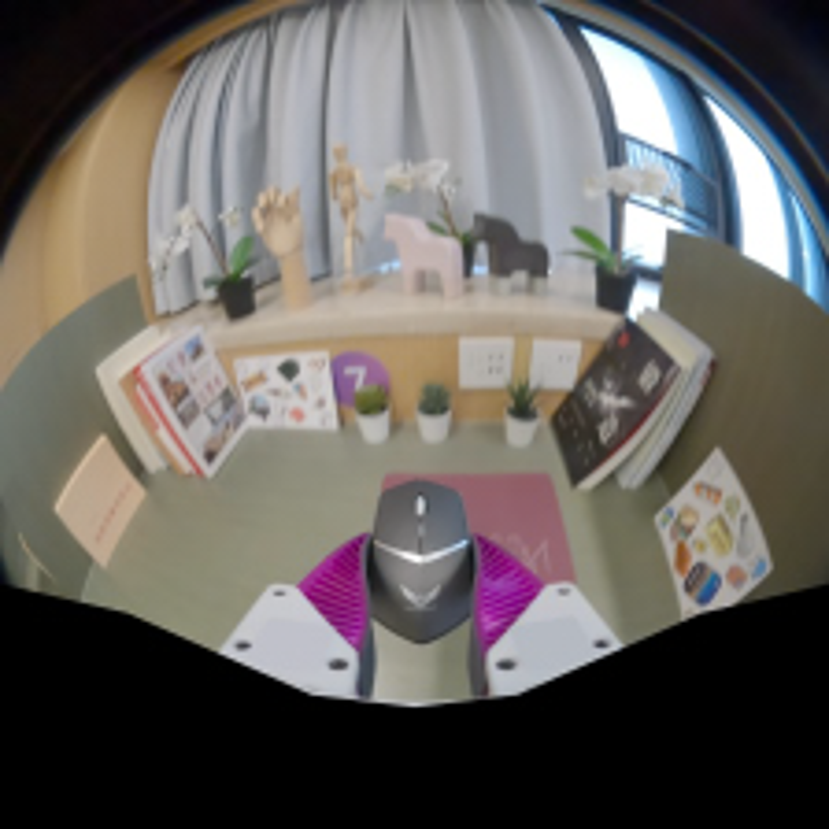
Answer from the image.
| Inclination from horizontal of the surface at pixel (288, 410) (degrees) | 80 |
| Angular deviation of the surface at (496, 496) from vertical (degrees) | 88 |
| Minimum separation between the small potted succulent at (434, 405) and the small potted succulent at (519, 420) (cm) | 9.0 |
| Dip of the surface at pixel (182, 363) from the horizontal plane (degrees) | 77 |
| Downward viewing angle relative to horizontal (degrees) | 36 |
